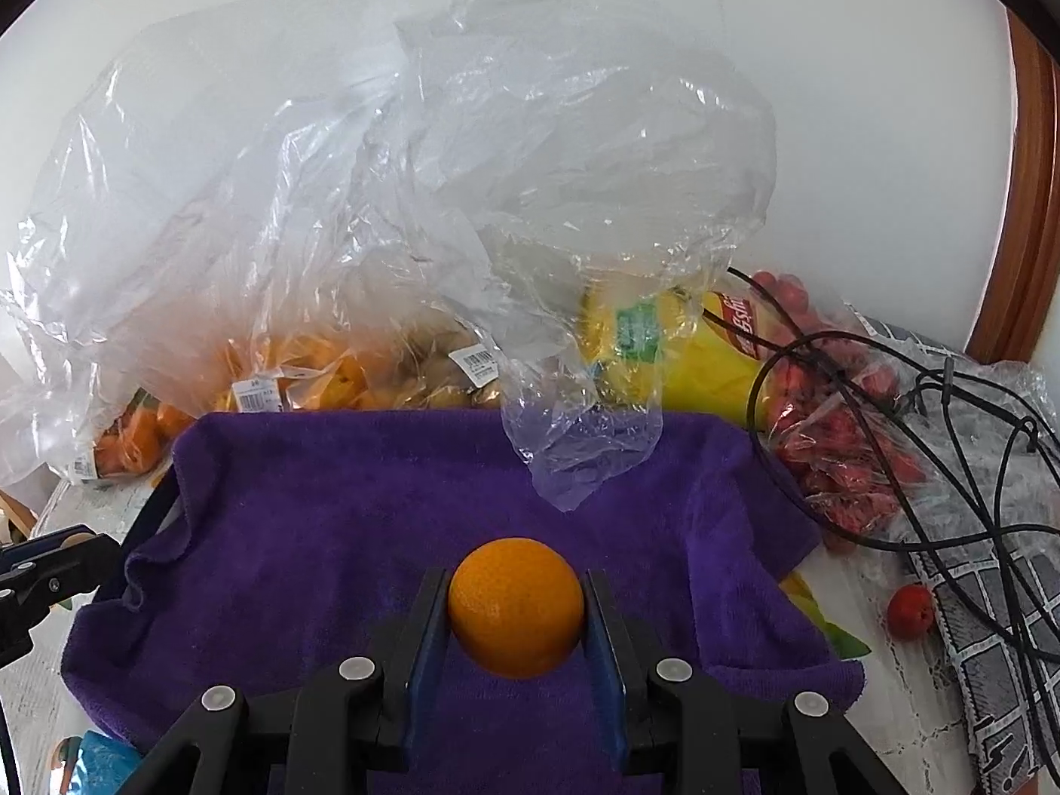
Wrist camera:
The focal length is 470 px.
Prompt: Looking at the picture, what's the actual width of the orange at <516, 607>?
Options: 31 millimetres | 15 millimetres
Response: 31 millimetres

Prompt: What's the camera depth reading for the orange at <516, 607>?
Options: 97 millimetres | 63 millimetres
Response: 97 millimetres

